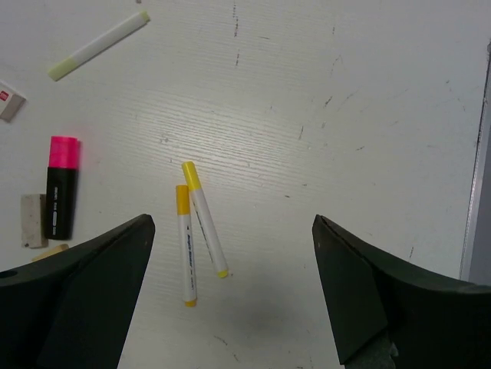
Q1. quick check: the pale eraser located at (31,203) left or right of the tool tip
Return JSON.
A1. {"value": "left"}

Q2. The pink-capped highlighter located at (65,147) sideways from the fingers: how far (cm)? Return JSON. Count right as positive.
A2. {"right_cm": -17.8}

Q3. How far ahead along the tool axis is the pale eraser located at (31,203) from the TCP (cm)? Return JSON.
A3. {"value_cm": 9.7}

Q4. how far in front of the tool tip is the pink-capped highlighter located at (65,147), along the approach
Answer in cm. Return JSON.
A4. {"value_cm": 14.1}

